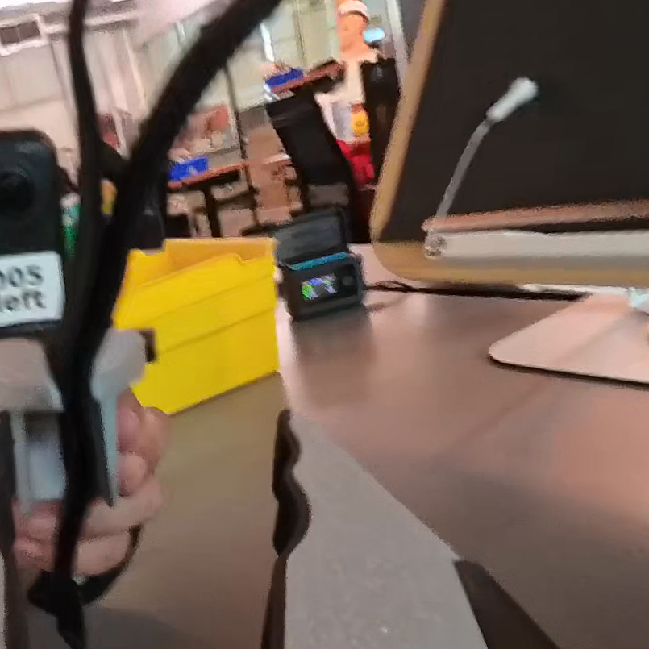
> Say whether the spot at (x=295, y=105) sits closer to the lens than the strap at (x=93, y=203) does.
No.
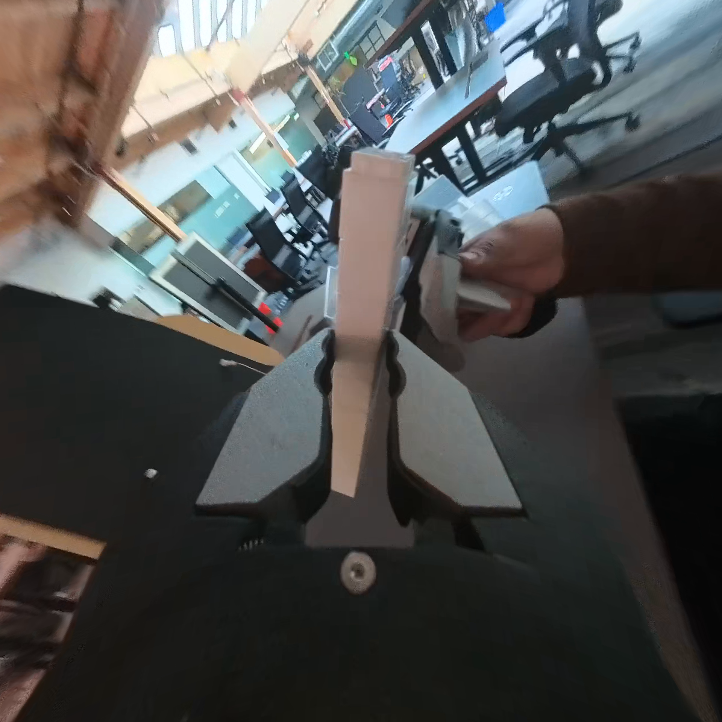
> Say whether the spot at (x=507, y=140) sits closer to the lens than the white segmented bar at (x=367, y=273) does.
No.
